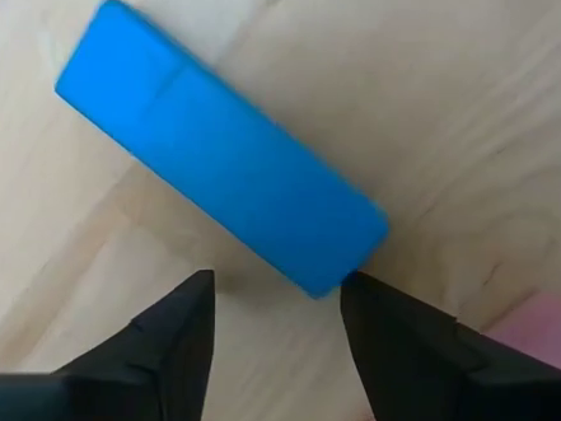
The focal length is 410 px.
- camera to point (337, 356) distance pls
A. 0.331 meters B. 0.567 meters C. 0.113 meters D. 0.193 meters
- C
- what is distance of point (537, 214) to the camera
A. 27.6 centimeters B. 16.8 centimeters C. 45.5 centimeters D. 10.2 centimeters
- D
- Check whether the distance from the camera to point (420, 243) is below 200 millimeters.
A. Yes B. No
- A
